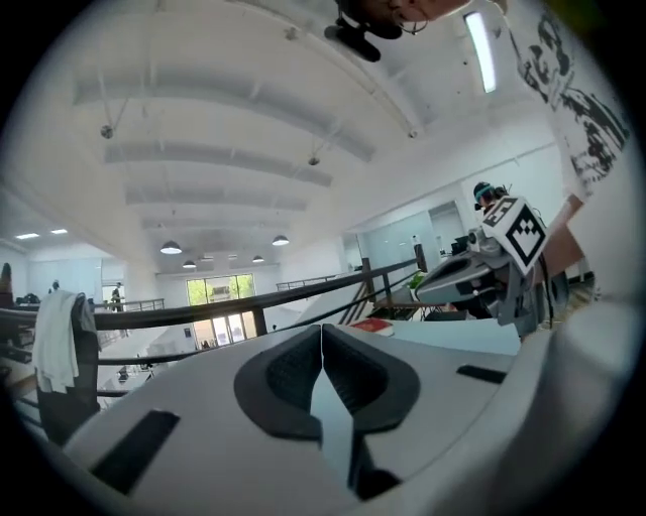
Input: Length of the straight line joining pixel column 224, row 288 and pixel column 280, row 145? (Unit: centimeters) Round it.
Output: 495 cm.
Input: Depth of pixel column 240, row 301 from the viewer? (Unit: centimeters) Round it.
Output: 74 cm.
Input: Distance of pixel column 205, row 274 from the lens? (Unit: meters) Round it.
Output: 4.85 m.
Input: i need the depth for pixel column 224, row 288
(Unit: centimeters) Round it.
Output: 492 cm.
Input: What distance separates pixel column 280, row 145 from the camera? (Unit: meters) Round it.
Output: 2.85 m.
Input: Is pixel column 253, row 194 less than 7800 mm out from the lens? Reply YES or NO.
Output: YES.
